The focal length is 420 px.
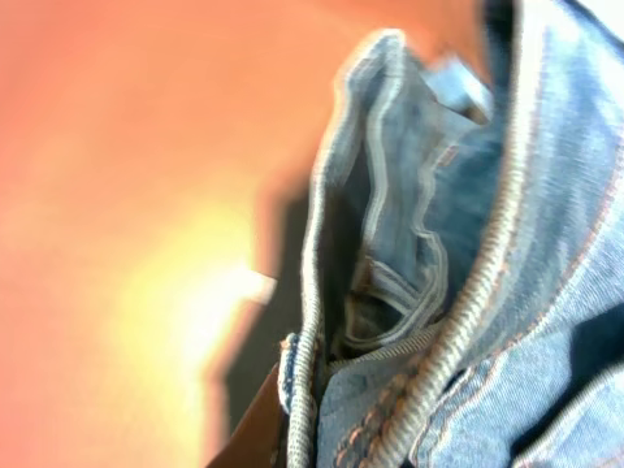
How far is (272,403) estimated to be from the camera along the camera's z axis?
0.235ft

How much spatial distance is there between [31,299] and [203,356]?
205 millimetres

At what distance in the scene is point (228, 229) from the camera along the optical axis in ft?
1.374

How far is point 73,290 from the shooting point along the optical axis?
0.435 metres

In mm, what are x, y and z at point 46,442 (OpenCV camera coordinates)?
(-259, 203, 406)

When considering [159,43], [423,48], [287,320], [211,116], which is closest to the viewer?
[287,320]

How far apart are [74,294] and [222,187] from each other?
0.625 feet

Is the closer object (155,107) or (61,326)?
(61,326)

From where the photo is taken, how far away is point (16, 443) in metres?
0.411

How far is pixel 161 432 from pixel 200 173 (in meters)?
0.253

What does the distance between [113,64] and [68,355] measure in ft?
1.072

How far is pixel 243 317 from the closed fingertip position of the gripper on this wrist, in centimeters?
31.2

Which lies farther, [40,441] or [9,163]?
[9,163]

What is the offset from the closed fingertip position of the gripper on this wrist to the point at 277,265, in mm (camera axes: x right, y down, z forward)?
(-32, -4, 307)

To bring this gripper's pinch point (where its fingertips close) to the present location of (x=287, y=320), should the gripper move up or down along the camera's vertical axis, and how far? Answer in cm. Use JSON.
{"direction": "down", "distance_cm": 4.5}

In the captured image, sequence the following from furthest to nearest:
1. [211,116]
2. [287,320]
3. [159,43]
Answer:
[159,43], [211,116], [287,320]

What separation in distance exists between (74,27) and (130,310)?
0.984 ft

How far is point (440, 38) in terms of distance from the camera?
419 millimetres

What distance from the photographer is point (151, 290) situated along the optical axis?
1.377 ft

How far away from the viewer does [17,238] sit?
46.0cm

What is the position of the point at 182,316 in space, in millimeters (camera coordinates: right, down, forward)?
(-126, 80, 408)

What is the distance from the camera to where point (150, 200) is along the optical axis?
1.447 ft

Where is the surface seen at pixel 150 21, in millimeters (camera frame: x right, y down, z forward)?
(-191, -251, 491)

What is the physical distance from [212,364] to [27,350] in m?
0.204

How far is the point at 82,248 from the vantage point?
1.455 ft

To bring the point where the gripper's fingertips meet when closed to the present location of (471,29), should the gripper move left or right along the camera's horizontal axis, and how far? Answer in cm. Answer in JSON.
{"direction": "right", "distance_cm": 15.8}
